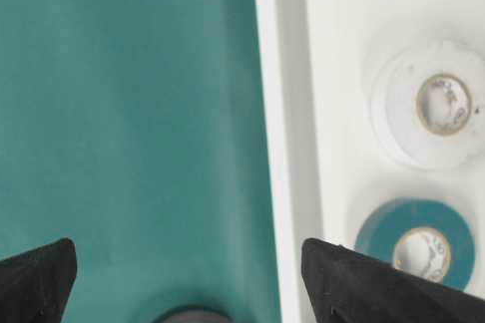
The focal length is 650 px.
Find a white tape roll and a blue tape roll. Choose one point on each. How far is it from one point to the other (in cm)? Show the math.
White tape roll: pixel (435, 106), depth ≈ 39.7 cm
Blue tape roll: pixel (401, 215), depth ≈ 38.2 cm
Gap in the image plane ≈ 7.3 cm
Depth gap = 39.7 - 38.2 = 1.5 cm
Straight-line distance = √(gap in the image plane² + depth gap²) = √(7.3² + 1.5²) = 7.5 cm
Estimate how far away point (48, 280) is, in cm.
13.7
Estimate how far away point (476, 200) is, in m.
0.41
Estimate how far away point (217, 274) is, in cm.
38.3
